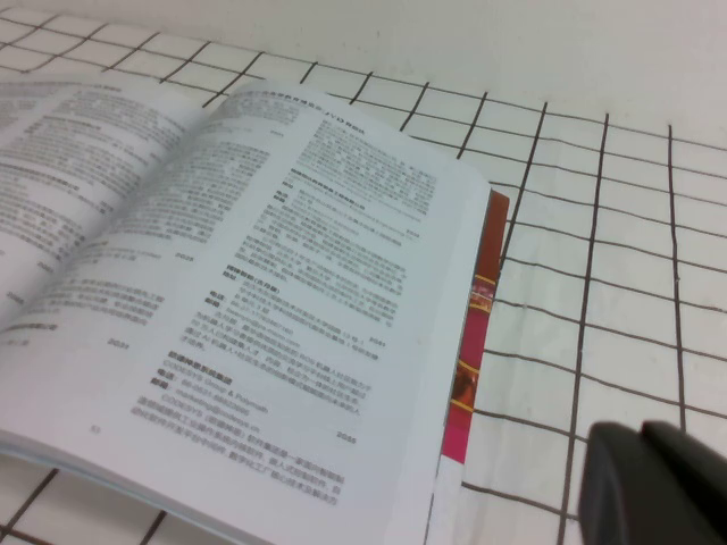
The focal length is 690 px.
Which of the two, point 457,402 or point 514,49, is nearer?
point 457,402

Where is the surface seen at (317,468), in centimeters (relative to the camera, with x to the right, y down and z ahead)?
(-1.7, 6.9, 26.3)

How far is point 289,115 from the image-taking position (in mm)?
408

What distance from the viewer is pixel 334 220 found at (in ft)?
1.183

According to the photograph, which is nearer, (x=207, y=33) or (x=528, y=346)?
(x=528, y=346)

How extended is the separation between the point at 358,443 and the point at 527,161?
0.898 feet

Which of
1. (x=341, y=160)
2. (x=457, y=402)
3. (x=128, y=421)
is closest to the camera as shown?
(x=128, y=421)

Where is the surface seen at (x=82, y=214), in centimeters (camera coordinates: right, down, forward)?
(-15.5, -4.1, 38.5)

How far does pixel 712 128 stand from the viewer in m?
0.519

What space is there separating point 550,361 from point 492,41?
28.7 centimetres

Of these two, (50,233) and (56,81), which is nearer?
(50,233)

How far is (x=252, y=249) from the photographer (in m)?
0.323

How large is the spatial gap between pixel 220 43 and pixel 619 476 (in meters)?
0.544

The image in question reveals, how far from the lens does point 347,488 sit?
260 millimetres

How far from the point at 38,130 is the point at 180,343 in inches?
9.53

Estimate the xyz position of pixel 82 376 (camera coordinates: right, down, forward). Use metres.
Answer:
(-0.101, 0.032, 0.251)

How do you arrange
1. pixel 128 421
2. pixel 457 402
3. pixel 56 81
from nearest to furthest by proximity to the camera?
pixel 128 421, pixel 457 402, pixel 56 81

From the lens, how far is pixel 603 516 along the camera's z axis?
0.347 feet

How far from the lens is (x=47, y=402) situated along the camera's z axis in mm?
240

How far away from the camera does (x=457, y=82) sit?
0.547 metres

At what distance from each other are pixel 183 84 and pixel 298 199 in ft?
0.674

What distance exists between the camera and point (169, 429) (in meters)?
0.249

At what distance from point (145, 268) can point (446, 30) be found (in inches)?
13.06
